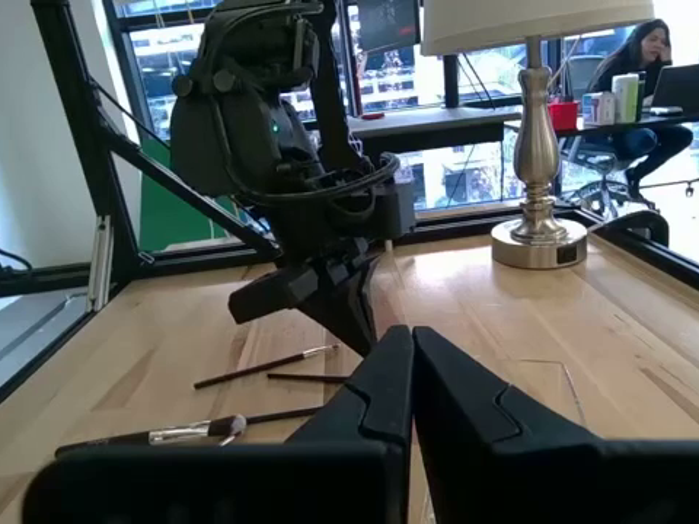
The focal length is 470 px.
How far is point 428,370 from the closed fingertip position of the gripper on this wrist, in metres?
0.023

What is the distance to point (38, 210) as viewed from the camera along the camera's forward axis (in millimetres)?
3204

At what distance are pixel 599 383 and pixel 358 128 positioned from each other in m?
0.948

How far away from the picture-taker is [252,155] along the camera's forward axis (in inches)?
10.47

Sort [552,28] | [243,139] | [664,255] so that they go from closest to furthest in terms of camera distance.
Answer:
1. [243,139]
2. [552,28]
3. [664,255]

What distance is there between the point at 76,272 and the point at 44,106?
2.861 m

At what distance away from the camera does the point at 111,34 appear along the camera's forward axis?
10.636 ft

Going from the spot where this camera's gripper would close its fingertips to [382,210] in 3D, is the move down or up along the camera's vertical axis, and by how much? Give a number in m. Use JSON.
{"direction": "up", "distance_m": 0.054}

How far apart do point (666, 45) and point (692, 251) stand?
4.243 feet

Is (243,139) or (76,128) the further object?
(76,128)

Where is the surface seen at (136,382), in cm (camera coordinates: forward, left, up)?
(47.5, 21.0, -11.9)

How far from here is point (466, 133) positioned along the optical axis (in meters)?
1.167

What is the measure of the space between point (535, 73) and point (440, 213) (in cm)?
32.8

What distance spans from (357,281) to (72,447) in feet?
0.877

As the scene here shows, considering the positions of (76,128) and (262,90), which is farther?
(76,128)

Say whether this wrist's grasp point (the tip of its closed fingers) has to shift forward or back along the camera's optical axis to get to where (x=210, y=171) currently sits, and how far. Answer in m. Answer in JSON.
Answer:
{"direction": "forward", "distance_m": 0.159}

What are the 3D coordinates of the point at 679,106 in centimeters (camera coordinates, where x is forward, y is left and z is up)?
(253.2, -184.2, 86.6)

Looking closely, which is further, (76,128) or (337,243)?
(76,128)

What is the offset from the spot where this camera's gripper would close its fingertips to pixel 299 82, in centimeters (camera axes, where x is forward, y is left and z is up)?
(20.1, 4.8, 13.6)

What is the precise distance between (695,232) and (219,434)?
11.930 ft

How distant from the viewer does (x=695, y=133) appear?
11.284 feet

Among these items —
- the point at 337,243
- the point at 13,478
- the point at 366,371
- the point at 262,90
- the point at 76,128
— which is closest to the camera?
the point at 366,371

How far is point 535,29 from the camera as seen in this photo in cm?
44.8

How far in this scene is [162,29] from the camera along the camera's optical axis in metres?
3.371

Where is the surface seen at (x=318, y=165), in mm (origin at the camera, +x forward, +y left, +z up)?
(342, 22, 69)

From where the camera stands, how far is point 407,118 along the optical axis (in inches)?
51.43

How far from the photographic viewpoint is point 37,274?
0.798 m
